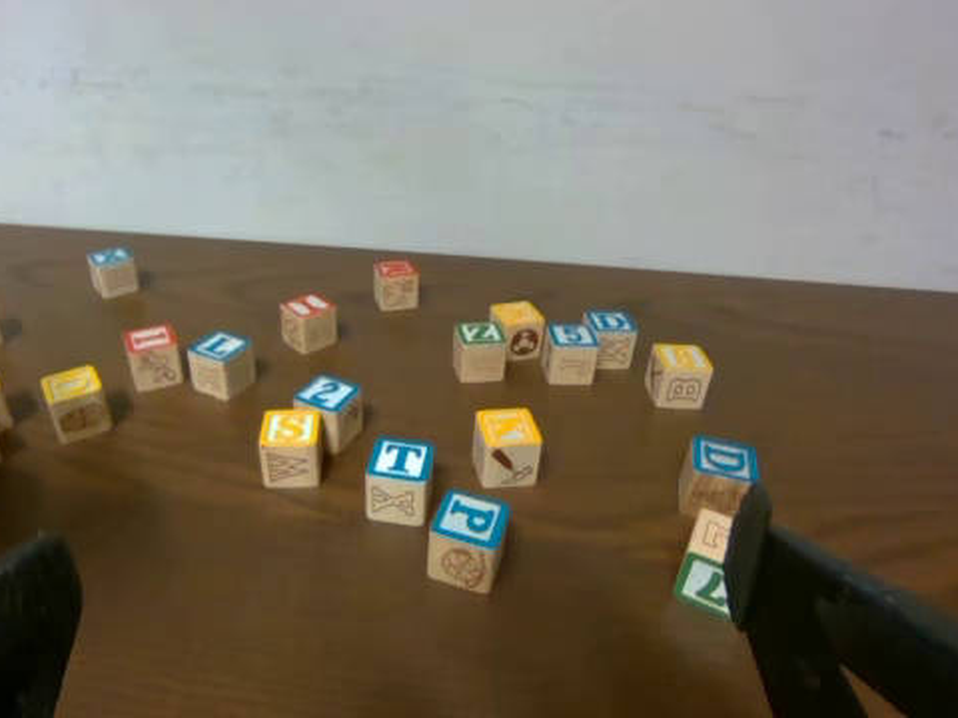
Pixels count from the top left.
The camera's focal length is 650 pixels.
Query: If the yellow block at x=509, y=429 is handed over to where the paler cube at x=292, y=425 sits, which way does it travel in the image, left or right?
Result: left
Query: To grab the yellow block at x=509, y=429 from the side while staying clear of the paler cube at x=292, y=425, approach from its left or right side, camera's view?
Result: right
